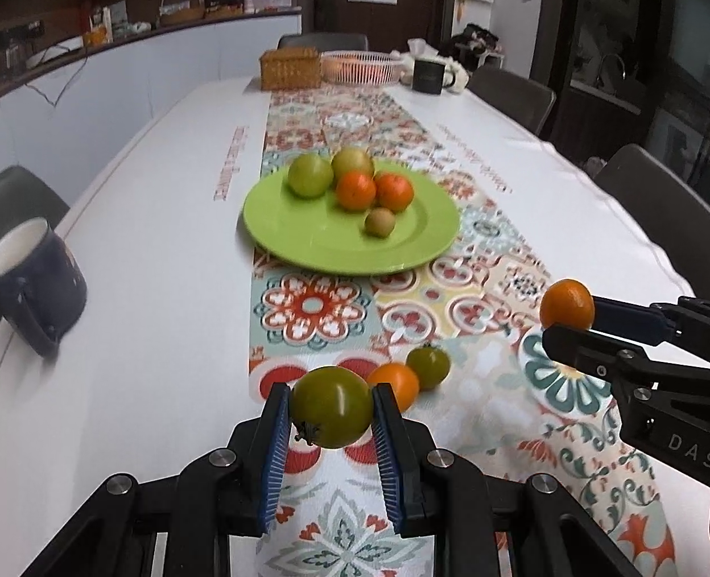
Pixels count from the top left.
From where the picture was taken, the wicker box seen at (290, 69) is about 0.75 m away.
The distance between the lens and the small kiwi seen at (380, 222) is 0.32 m.
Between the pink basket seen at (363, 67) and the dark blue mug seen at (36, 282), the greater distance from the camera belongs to the pink basket.
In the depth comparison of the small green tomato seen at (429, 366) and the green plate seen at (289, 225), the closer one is the small green tomato.
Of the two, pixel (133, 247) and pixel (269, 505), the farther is pixel (133, 247).
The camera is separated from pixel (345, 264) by 0.28 m.
